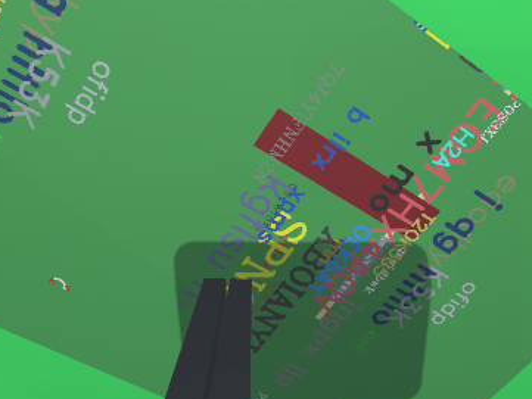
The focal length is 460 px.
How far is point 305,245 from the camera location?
13.7 centimetres

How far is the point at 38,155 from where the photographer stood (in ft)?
0.407

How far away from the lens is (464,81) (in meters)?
0.114

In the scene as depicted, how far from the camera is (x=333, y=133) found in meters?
0.121

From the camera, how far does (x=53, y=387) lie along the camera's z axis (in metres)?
0.201

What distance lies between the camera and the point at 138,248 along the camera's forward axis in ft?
0.450

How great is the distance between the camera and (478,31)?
0.135m

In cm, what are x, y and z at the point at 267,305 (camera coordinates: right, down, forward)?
(0.1, 3.3, 14.7)

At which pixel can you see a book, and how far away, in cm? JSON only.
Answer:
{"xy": [211, 135], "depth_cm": 12.1}

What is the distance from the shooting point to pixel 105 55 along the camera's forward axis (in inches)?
4.41
